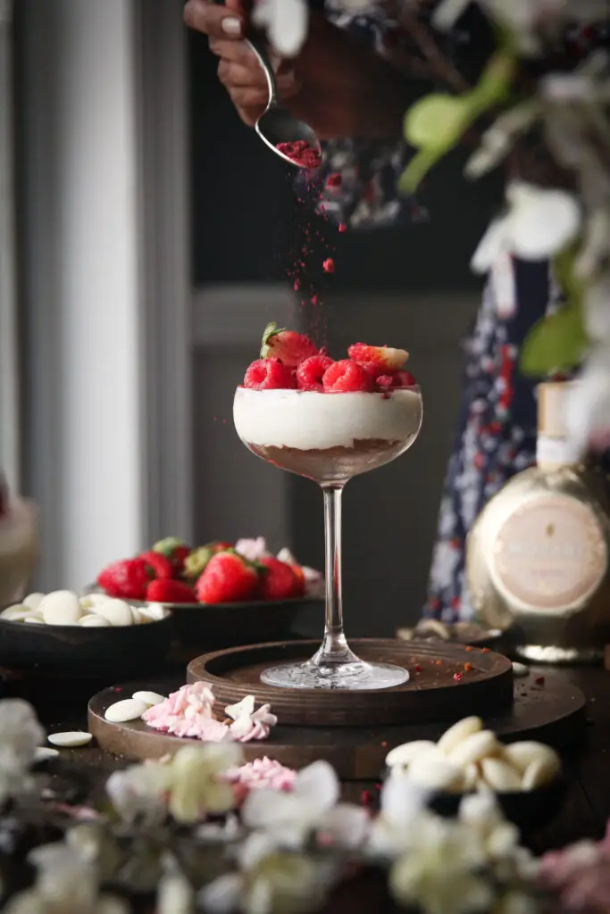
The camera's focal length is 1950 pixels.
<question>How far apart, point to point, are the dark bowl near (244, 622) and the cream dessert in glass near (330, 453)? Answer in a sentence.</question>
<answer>The direct distance between the dark bowl near (244, 622) and the cream dessert in glass near (330, 453) works out to 178 mm.</answer>
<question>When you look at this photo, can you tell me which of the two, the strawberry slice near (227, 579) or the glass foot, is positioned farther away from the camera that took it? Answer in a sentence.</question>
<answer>Between the glass foot and the strawberry slice near (227, 579), the one that lies farther from the camera is the strawberry slice.</answer>
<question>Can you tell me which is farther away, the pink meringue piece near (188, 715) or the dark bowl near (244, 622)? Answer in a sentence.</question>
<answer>Given the pink meringue piece near (188, 715) and the dark bowl near (244, 622), the farther one from the lens is the dark bowl.</answer>
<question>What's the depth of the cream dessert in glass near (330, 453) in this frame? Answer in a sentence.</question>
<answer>The distance from the camera to the cream dessert in glass near (330, 453) is 1035 mm.</answer>
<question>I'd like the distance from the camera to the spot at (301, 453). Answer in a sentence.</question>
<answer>The estimated depth of the spot at (301, 453) from the camera is 1039 mm.</answer>
